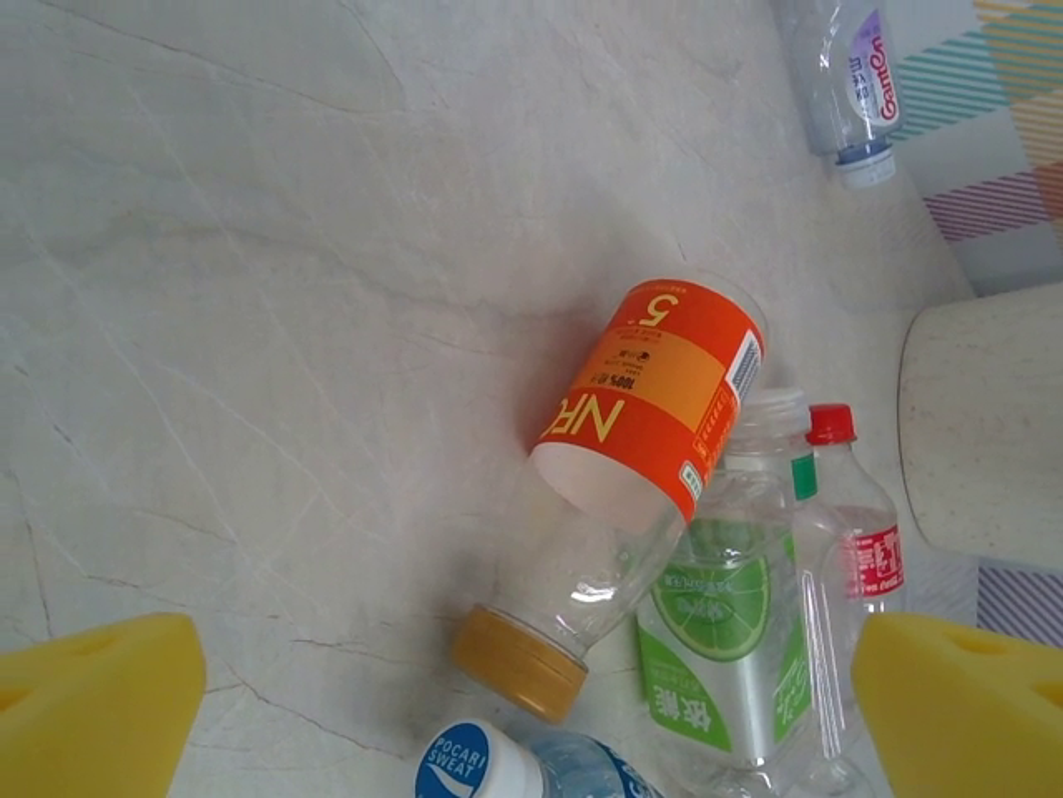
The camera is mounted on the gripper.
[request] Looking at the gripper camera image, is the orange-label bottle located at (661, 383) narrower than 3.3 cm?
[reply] no
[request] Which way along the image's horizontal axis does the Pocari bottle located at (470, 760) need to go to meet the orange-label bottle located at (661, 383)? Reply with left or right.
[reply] right
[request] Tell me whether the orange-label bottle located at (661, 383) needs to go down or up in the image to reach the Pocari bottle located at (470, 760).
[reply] down
